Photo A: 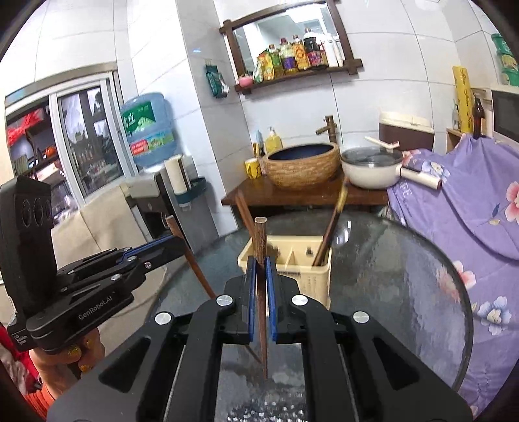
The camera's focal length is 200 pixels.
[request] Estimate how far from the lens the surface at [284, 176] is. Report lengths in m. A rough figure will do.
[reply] about 0.85 m
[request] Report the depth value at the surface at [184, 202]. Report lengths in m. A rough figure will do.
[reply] about 0.92 m
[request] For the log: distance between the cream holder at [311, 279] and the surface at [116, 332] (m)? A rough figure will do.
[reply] about 1.22 m
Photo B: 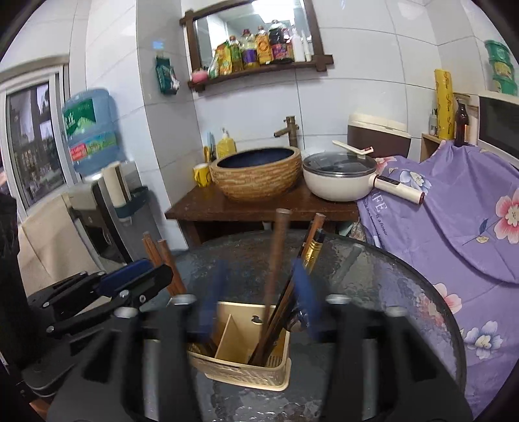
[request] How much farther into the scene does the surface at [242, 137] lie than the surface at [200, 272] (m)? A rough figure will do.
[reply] about 0.59 m
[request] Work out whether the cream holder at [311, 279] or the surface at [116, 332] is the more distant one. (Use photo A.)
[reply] the surface at [116, 332]
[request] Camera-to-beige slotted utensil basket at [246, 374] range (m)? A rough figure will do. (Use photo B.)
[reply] about 0.15 m
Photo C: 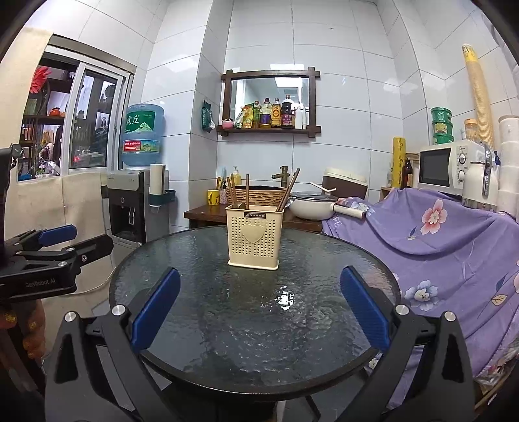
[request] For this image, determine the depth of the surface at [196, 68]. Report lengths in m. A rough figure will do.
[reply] about 1.03 m
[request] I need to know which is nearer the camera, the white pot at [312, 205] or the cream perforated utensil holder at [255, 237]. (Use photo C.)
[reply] the cream perforated utensil holder
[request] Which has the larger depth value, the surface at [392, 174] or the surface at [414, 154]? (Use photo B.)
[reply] the surface at [414, 154]
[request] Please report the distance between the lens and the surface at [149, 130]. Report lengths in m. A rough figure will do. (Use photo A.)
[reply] about 0.82 m
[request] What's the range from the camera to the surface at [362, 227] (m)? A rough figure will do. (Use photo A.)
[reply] about 0.54 m
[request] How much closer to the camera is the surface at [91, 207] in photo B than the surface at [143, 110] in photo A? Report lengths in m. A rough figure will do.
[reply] 0.14 m
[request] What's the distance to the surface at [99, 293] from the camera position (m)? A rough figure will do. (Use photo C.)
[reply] about 0.91 m
